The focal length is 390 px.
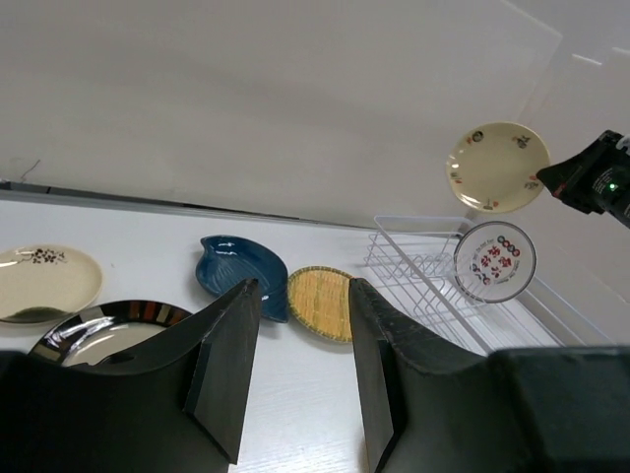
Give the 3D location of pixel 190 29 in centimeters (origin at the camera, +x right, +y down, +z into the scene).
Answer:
(-20.5, -34.2, 61.4)

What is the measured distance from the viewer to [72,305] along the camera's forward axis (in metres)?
0.507

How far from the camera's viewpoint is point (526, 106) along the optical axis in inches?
37.90

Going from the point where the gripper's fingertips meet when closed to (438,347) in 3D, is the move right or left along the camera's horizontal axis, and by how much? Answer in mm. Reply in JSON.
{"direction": "right", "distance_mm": 31}

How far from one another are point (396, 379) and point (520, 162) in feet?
2.102

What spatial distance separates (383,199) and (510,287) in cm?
36.2

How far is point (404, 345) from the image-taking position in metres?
0.080

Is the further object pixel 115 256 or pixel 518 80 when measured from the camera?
pixel 518 80

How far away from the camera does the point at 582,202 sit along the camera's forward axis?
0.501 metres

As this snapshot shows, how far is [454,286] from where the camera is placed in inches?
34.94

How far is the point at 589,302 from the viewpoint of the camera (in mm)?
836

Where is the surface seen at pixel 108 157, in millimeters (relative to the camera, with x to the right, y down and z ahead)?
(-378, -153, 691)

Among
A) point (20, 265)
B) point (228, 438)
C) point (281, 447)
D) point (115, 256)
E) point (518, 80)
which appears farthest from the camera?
point (518, 80)

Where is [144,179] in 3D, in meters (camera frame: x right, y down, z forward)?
(-0.335, -0.120, 0.739)

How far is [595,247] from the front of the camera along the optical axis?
83.2 centimetres

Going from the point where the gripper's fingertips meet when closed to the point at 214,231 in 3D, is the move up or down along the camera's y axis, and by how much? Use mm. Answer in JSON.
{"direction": "up", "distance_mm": 38}

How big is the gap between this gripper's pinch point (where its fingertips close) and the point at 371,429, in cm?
6.7

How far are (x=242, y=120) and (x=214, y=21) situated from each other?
17.4 centimetres

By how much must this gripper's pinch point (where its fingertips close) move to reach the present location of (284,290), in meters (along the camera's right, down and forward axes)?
(-0.049, 0.064, 0.492)

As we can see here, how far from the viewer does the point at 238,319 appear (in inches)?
4.32

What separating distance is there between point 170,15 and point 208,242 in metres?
0.364

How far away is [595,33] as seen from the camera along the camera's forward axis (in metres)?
0.891

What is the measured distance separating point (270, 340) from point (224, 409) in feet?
1.631

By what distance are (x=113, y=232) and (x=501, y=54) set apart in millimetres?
874

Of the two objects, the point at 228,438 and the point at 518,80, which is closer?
the point at 228,438

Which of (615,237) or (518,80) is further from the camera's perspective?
(518,80)

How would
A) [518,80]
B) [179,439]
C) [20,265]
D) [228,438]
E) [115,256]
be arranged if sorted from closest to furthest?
[179,439], [228,438], [20,265], [115,256], [518,80]
